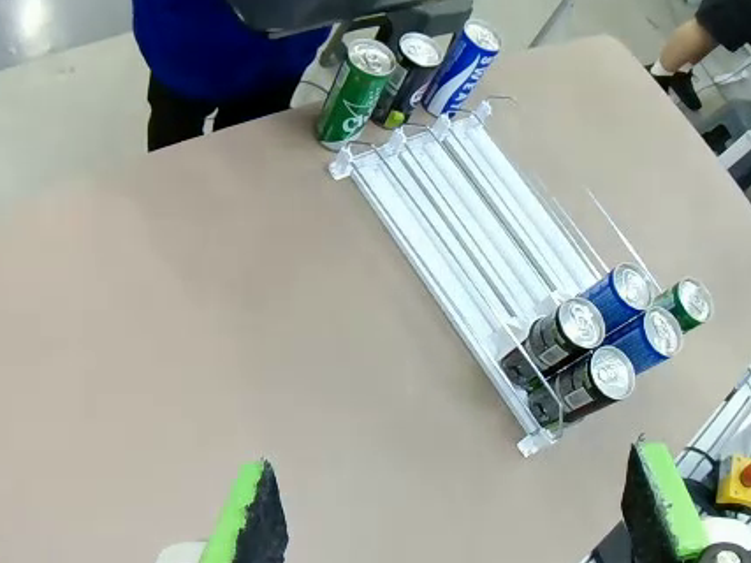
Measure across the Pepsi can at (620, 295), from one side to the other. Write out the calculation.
Actual span: about 4.8 cm
Edge pixels: (607, 276), (635, 317)
Apparent span = sqrt((635 - 607)^2 + (317 - 276)^2) = 50 px
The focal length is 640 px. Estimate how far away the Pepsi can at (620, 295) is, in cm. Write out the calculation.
Depth = focal length * actual span / apparent span = 640 * 4.8 / 50 = 61.4 cm
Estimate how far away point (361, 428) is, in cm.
58.2
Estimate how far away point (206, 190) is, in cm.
62.2
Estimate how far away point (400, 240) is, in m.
0.68
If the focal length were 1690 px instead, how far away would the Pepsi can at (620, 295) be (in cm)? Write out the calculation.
Depth = focal length * actual span / apparent span = 1690 * 4.8 / 50 = 162.2 cm
